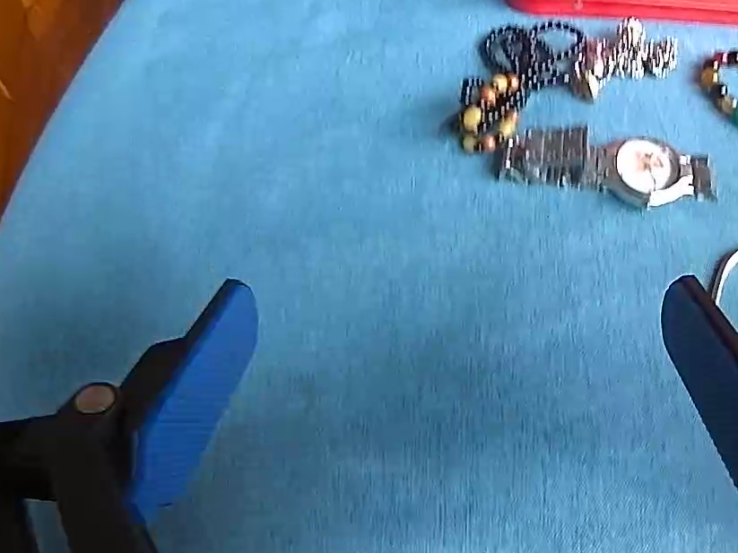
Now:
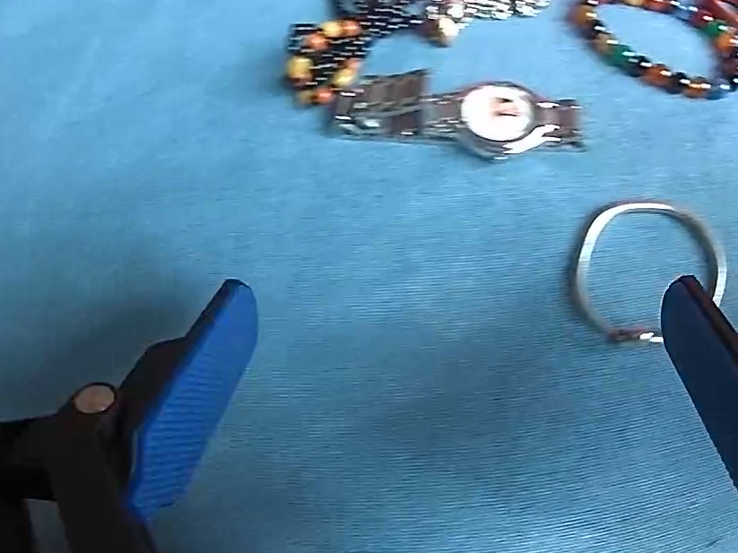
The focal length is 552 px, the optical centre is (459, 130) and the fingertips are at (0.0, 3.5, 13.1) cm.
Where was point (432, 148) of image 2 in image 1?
[587, 195]
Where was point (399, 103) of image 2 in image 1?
[561, 154]
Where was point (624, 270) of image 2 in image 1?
out of view
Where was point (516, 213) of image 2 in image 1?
[661, 255]
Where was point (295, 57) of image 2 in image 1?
[467, 109]
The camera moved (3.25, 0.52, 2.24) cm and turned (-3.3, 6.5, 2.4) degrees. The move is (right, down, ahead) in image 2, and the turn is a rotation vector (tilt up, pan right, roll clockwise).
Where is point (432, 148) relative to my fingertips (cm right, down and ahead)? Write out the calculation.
Match in image 1: (587, 195)
Lens distortion: small
Without the rotation = (587, 195) rotated by (3.3, -6.5, -2.4) degrees = (524, 158)
Shift in x = 524 − 432 = 92 px
Pixels from centre = 524 − 459 = 65 px
Depth = (focal length × move right − pixels from centre × move ahead) / shift = (552 × 3.25 − 65 × 2.24) / 92 = (1794 − 145.6) / 92 = 1648.4 / 92 = 17.9 cm
Right of the camera = (x − centre x) × depth / focal length = (432 − 459) × 17.9 / 552 = -0.9 cm
Down from the camera = (y − centre y) × depth / focal length = (148 − 130) × 17.9 / 552 = 0.6 cm
From the fingertips = (right, down, depth) − fingertips = (-0.9, 0.6, 17.9) − (0.0, 3.5, 13.1) = (-0.9, -2.9, 4.8) cm
Between the fingers? no
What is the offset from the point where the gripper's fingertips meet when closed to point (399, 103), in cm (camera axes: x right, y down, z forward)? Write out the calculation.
Match in image 1: (561, 154)
Lens distortion: small
Without the rotation = (561, 154) rotated by (3.3, -6.5, -2.4) degrees = (497, 119)
Shift in x = 497 − 399 = 98 px
Pixels from centre = 497 − 459 = 38 px
Depth = (focal length × move right − pixels from centre × move ahead) / shift = (552 × 3.25 − 38 × 2.24) / 98 = (1794 − 85.12) / 98 = 1708.88 / 98 = 17.4 cm
Right of the camera = (x − centre x) × depth / focal length = (399 − 459) × 17.4 / 552 = -1.9 cm
Down from the camera = (y − centre y) × depth / focal length = (103 − 130) × 17.4 / 552 = -0.9 cm
From the fingertips = (right, down, depth) − fingertips = (-1.9, -0.9, 17.4) − (0.0, 3.5, 13.1) = (-1.9, -4.4, 4.3) cm
Between the fingers? no
